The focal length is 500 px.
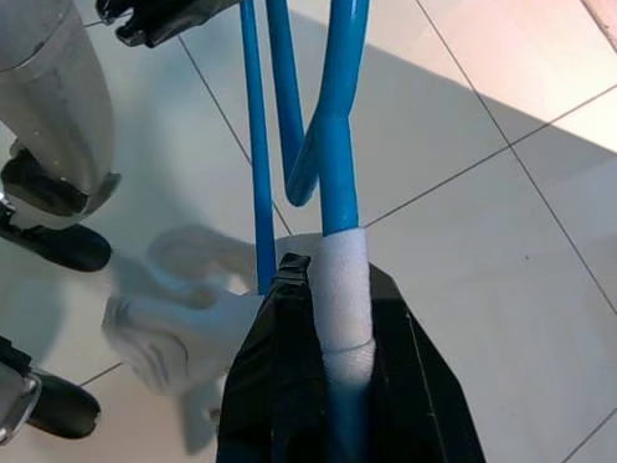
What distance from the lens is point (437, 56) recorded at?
1.009 metres

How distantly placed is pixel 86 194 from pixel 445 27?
0.866m

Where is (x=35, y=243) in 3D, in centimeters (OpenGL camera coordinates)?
(-36.6, -1.7, -65.0)

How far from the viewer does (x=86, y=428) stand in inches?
24.16

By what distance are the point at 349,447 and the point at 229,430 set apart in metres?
0.016

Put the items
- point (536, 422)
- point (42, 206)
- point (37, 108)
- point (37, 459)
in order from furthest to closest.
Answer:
1. point (536, 422)
2. point (37, 459)
3. point (42, 206)
4. point (37, 108)

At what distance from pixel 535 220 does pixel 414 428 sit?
1.004 m

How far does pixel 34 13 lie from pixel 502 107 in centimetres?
94.4

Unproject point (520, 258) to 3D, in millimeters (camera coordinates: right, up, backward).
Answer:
(387, -49, -942)

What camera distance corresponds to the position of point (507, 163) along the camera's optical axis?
0.991 m

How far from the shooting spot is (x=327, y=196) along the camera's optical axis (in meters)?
0.080

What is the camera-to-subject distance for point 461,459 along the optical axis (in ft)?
0.206

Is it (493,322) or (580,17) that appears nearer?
(493,322)

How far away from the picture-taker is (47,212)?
1.431 feet

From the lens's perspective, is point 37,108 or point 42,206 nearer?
point 37,108

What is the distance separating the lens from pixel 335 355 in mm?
71

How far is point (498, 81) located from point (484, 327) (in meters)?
0.504

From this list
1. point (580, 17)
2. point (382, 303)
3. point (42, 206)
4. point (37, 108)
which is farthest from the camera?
point (580, 17)

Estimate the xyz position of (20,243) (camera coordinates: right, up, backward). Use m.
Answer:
(-0.396, -0.017, -0.664)

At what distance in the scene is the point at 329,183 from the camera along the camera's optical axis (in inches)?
3.15

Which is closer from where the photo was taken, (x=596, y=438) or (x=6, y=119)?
(x=6, y=119)

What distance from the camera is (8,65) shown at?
269 millimetres

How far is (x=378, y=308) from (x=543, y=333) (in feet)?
3.107
